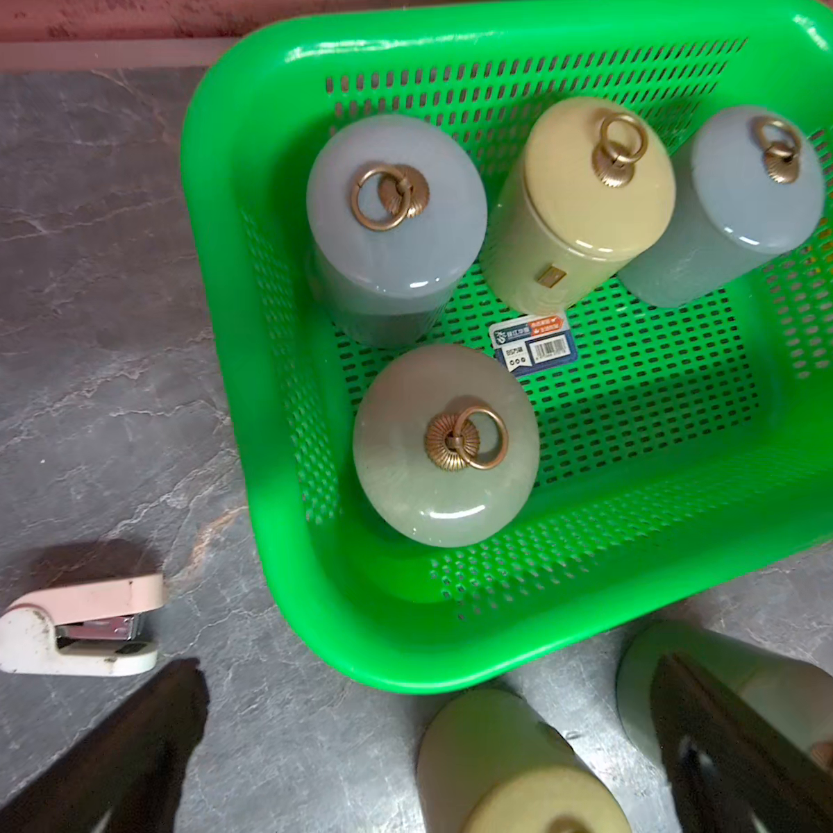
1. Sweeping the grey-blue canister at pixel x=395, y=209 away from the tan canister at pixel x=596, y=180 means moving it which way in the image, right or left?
Left
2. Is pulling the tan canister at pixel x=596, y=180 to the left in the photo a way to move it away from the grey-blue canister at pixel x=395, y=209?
No
